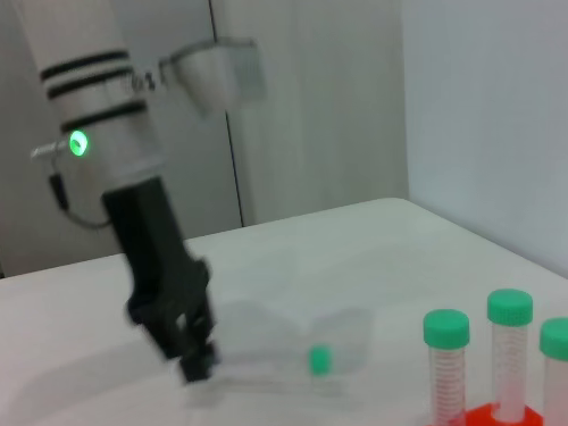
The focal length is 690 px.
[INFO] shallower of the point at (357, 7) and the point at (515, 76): the point at (515, 76)
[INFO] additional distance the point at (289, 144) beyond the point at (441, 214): 21 inches
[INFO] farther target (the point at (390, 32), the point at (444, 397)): the point at (390, 32)
